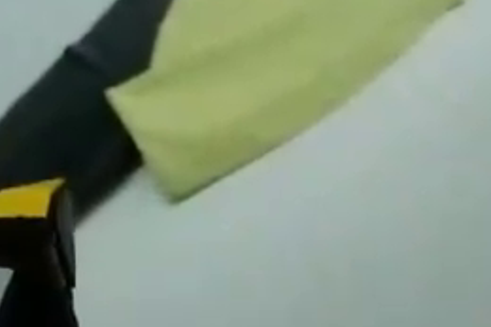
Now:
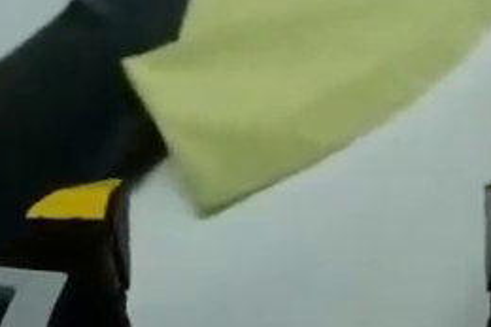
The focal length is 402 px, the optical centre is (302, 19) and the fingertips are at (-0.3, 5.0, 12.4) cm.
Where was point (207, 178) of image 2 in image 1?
[174, 175]
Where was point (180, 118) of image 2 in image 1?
[152, 132]
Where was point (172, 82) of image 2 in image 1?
[146, 104]
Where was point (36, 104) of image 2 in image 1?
[42, 135]
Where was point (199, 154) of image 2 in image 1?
[168, 158]
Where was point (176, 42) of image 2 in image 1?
[148, 71]
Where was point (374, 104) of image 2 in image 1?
[317, 103]
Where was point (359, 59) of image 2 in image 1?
[304, 66]
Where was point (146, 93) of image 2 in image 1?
[125, 116]
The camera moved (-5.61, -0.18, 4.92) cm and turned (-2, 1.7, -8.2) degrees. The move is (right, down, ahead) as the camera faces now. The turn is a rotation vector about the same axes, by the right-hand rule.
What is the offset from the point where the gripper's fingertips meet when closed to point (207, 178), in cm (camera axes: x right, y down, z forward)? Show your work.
Same point in image 1: (174, 175)
Lens distortion: too large to triangulate
Estimated depth ≈ 19.9 cm
Right of the camera ≈ -5.1 cm
Down from the camera ≈ 8.5 cm
Offset = (right, down, depth) - fingertips = (-5.1, 8.5, 19.9) - (-0.3, 5.0, 12.4) = (-4.8, 3.5, 7.5) cm
Would the fingertips close on that exact spot? no
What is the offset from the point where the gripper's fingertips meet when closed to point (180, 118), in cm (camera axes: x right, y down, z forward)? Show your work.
Same point in image 1: (152, 132)
Lens distortion: too large to triangulate
Estimated depth ≈ 22.1 cm
Right of the camera ≈ -7.1 cm
Down from the camera ≈ 5.8 cm
Offset = (right, down, depth) - fingertips = (-7.1, 5.8, 22.1) - (-0.3, 5.0, 12.4) = (-6.8, 0.8, 9.7) cm
Would the fingertips close on that exact spot? no
